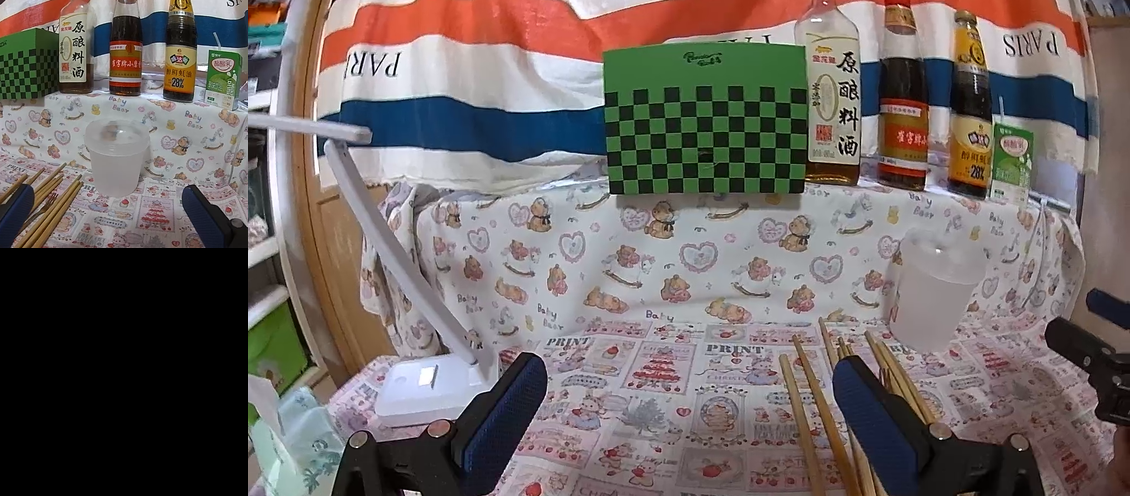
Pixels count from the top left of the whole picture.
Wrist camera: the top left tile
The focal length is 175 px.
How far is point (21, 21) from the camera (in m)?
0.330
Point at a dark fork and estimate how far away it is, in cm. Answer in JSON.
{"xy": [46, 206], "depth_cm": 23.5}
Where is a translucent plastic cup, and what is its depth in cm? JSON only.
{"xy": [117, 160], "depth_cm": 22.7}
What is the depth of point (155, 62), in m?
0.311
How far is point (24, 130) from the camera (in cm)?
34.9
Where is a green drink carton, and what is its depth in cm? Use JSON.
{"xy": [222, 76], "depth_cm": 25.7}
